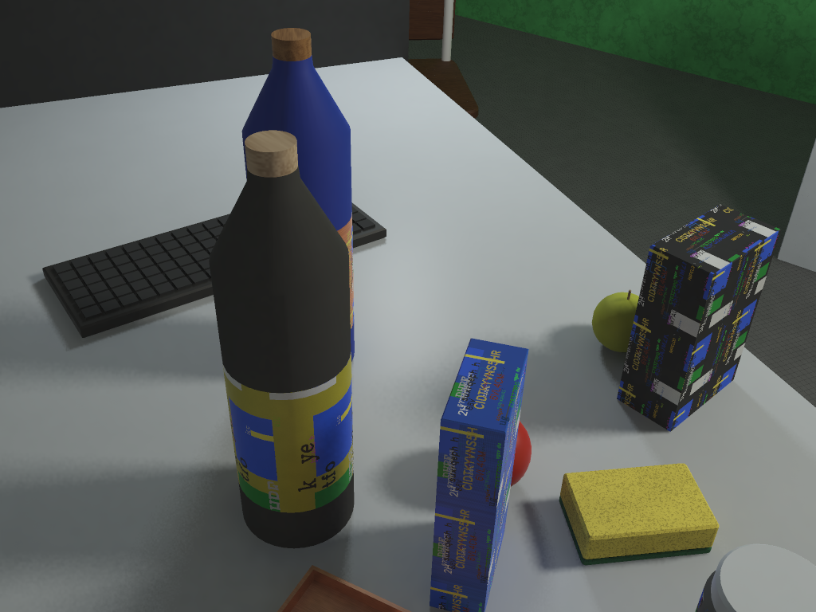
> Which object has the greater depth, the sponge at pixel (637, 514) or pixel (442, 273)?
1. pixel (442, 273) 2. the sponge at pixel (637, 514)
1
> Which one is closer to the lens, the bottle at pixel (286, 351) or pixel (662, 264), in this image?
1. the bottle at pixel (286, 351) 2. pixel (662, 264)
1
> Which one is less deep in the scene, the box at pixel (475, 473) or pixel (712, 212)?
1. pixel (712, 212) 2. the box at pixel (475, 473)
2
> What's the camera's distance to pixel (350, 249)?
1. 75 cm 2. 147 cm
1
